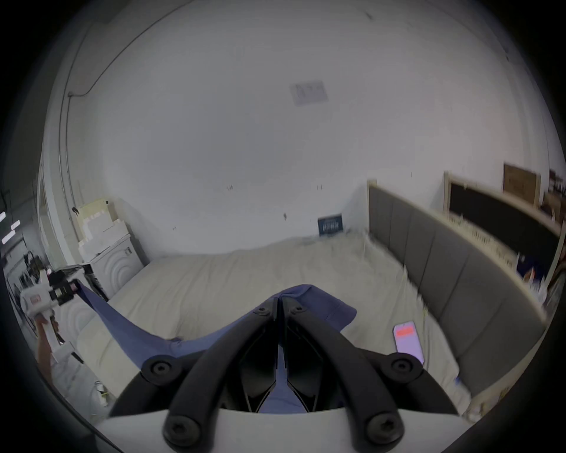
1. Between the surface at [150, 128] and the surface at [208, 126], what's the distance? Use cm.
60.9 cm
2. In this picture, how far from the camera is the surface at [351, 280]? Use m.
0.676 m
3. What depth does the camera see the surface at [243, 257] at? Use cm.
112.1 cm
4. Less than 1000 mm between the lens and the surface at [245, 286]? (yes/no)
Yes
